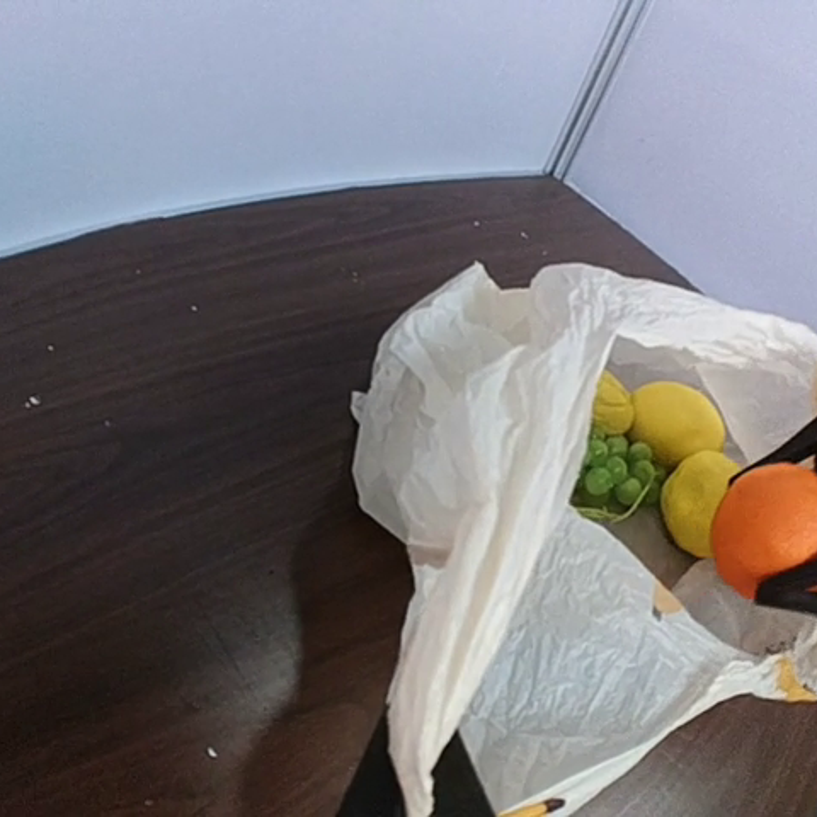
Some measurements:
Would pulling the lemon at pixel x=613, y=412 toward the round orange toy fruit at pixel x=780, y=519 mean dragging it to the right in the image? yes
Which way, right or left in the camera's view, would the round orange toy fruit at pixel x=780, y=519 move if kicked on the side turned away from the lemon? left
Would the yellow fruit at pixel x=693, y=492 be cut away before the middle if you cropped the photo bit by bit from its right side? yes
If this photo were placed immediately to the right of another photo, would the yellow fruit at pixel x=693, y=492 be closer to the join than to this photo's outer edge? no
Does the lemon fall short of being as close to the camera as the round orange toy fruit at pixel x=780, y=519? yes
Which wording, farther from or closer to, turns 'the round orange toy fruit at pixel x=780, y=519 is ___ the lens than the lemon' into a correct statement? closer to
